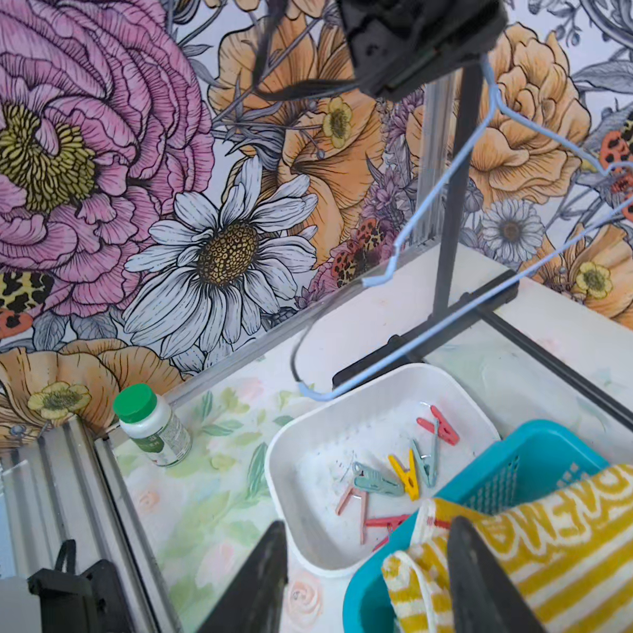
1. Could the gripper sweep through the whole left half of the photo and hit the part of the yellow-striped towel near x=631, y=552?
No.
2. A puck slides from the yellow-striped towel near x=631, y=552 horizontally toward the left border of the image. Will it go over the image's central vertical line?
Yes.
